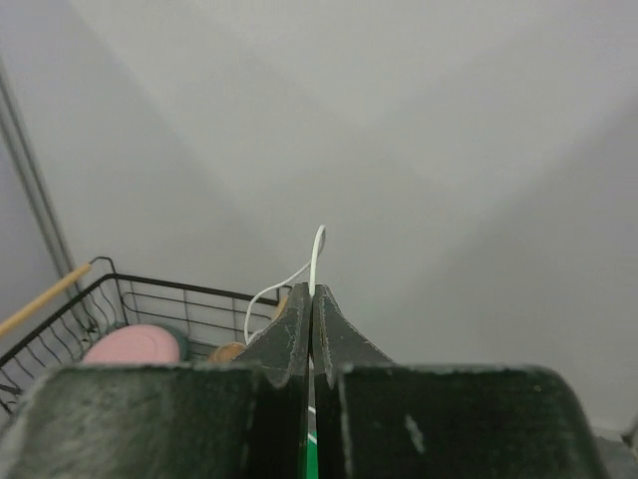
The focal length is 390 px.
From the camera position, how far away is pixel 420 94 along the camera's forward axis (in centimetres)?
54.1

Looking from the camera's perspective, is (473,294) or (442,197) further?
(473,294)

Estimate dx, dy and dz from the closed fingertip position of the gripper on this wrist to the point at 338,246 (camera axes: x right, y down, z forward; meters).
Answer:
(0.039, -0.009, 0.544)

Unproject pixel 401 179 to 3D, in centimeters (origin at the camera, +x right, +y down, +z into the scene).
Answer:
(13.0, -9.5, 60.6)

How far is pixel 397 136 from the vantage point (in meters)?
0.575

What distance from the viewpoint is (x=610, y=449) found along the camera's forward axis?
685 millimetres

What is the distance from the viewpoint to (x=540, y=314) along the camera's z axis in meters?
0.653

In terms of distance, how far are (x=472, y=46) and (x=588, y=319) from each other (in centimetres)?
47.4

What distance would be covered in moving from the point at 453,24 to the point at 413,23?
1.97 inches

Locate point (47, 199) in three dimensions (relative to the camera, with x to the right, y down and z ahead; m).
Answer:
(-0.562, -0.086, 0.803)

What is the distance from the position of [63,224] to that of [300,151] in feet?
1.882

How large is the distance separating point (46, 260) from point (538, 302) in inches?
38.54

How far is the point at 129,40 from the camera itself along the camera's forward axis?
1.984ft

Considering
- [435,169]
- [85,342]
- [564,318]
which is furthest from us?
[85,342]

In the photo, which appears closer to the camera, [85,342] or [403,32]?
[403,32]

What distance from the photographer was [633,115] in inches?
19.22

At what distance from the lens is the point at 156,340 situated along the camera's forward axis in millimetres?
806

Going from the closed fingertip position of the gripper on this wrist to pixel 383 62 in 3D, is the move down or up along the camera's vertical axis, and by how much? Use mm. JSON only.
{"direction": "up", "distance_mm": 265}

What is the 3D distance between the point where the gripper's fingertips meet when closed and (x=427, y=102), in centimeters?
47.5

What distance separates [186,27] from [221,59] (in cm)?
6.7

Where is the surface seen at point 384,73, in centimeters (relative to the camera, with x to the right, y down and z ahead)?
(9.3, -23.2, 54.0)

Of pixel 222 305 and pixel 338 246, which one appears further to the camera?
pixel 222 305

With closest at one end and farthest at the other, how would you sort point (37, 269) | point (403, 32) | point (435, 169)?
point (403, 32) < point (435, 169) < point (37, 269)

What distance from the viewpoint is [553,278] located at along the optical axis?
2.025ft

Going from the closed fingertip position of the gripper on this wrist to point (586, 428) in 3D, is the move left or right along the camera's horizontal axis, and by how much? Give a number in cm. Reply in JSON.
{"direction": "right", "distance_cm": 2.4}

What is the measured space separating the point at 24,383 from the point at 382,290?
73.3 centimetres

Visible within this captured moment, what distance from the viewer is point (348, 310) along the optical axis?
75.5cm
